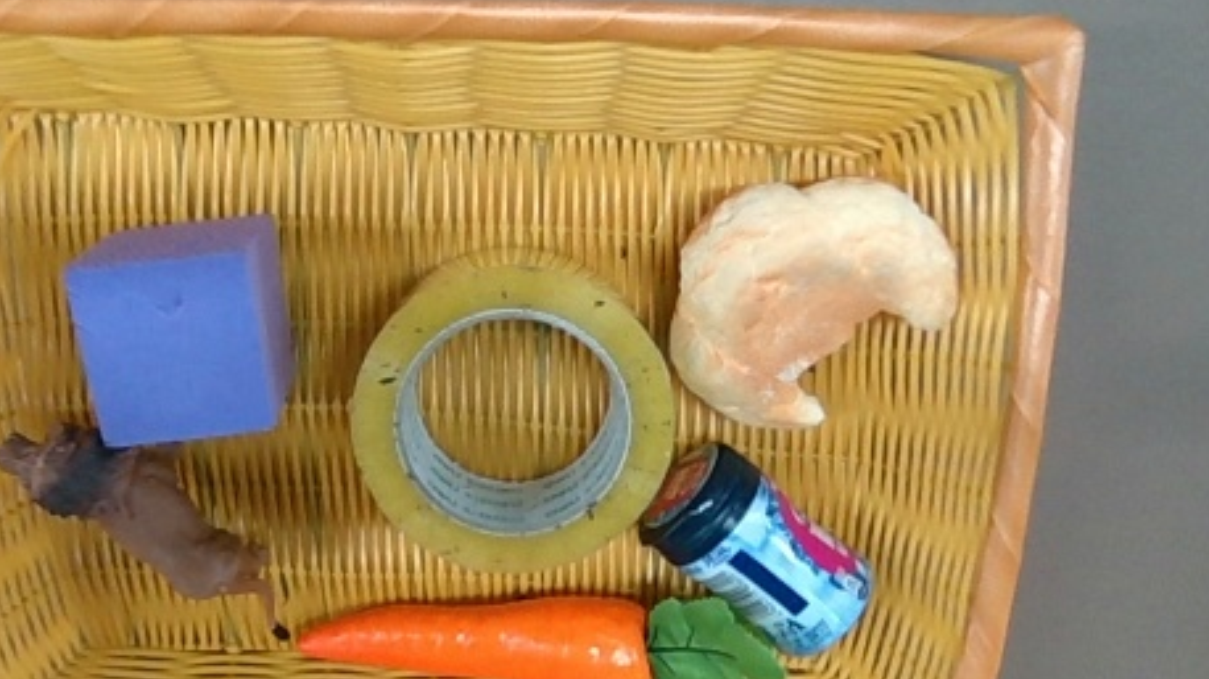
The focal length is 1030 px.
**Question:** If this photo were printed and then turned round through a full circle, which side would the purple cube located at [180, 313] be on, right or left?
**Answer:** Left

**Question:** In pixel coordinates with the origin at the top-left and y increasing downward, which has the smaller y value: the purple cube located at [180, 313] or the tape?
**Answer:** The purple cube

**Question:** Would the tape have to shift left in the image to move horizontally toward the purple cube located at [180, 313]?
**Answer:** Yes

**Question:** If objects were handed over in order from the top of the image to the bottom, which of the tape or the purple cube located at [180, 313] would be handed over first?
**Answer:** The purple cube

